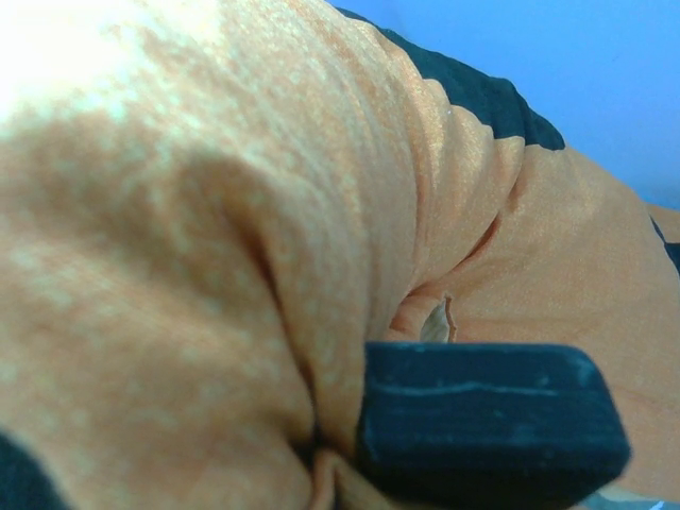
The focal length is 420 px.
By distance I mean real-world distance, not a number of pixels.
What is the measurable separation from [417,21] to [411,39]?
0.139 ft

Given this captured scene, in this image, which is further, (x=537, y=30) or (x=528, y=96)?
(x=528, y=96)

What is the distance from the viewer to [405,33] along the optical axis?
0.654 metres

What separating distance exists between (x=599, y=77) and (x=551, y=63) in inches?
2.33

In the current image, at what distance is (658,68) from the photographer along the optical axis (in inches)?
16.14

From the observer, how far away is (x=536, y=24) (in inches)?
18.63

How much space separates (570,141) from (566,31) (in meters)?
0.167

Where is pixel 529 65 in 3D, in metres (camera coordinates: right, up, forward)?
(0.231, 0.237, 0.527)

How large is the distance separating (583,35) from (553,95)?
0.100 meters

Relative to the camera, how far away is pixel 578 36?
17.55 inches

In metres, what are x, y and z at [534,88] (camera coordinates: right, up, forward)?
(0.248, 0.216, 0.549)

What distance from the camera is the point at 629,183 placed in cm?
55.2

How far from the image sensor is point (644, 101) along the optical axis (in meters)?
0.447

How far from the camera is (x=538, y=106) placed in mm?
570

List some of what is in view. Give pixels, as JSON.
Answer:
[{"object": "bunched orange cloth", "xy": [213, 214]}]

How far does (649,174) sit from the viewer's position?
0.517 m
